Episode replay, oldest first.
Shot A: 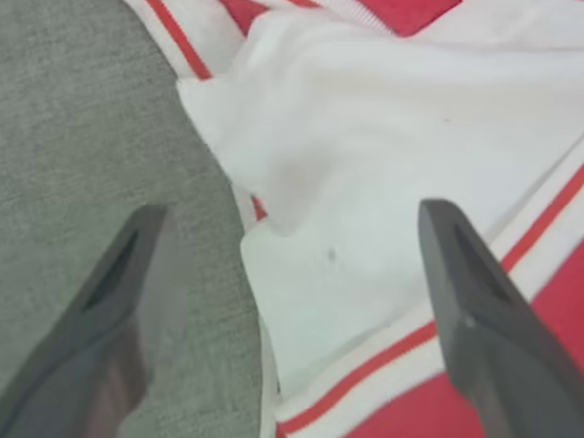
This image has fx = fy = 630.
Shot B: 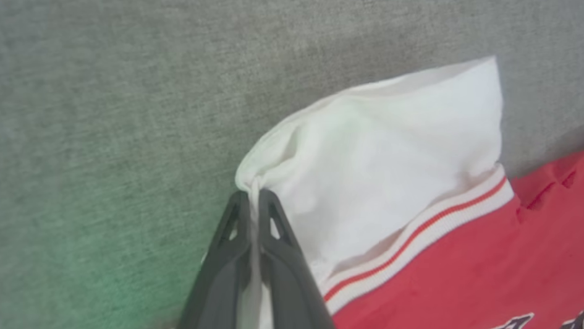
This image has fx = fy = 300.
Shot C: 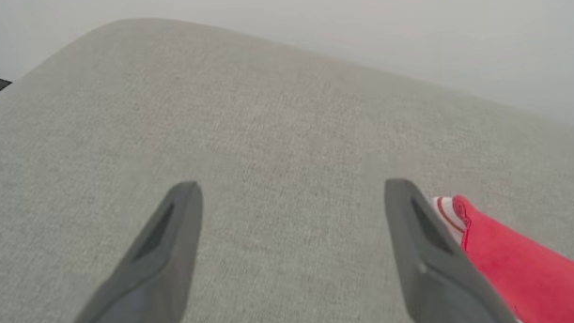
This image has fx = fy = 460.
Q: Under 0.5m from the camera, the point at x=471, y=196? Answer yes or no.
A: Yes
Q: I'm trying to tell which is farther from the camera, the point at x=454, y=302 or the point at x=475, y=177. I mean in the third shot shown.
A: The point at x=475, y=177
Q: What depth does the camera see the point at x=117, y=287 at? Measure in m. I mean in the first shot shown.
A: 0.092m
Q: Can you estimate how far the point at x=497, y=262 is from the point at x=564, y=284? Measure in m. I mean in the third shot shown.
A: 0.037m
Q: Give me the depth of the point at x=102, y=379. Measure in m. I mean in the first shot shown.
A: 0.080m
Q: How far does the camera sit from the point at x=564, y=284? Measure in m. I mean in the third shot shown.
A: 0.251m
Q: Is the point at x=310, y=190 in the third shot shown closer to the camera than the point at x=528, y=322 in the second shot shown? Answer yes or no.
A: No
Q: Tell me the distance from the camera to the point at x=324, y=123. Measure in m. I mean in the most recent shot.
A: 0.381m
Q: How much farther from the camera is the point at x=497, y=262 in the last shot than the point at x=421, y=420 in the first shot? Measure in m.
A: 0.080m
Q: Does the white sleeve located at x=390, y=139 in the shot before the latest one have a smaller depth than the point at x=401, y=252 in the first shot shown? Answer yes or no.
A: Yes
